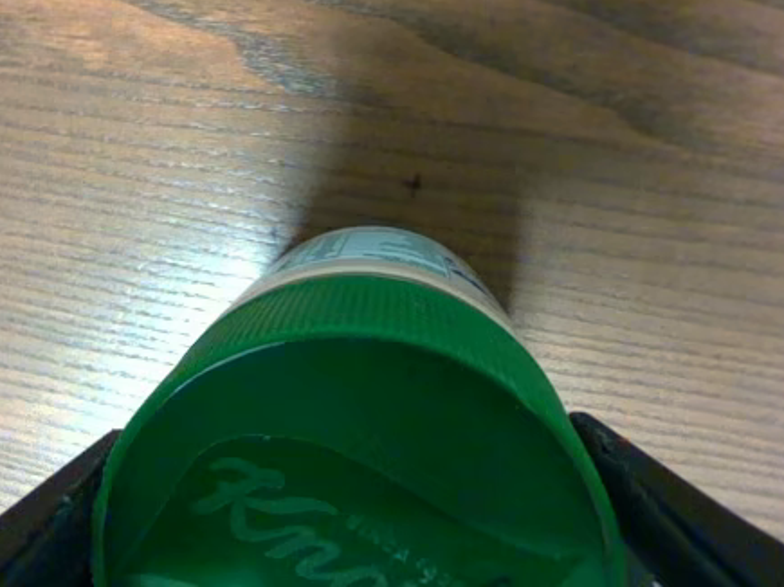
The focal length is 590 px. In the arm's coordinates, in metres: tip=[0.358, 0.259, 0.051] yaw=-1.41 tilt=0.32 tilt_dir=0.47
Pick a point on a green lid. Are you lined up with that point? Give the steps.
Green lid: at (348, 452)
Spot straight below the gripper: (335, 474)
Gap right in the picture ~ 0.005 m
Gap up in the picture ~ 0.015 m
Picture right, in the arm's axes = (cos(yaw), sin(yaw)) = (cos(-1.41), sin(-1.41)) = (0.160, -0.987)
Picture up, in the arm's axes = (-sin(yaw), cos(yaw)) = (0.987, 0.160)
Move = gap right * picture right + gap up * picture up = 0.005 * (0.160, -0.987) + 0.015 * (0.987, 0.160) = (0.016, -0.003) m
Target = tip + move = (0.358, 0.259) + (0.016, -0.003) = (0.374, 0.256) m
Distance to move = sqrt(0.016**2 + (-0.003)**2) = 0.016 m
Lined up (within 0.02 m)? 0.016 < 0.02, so yes
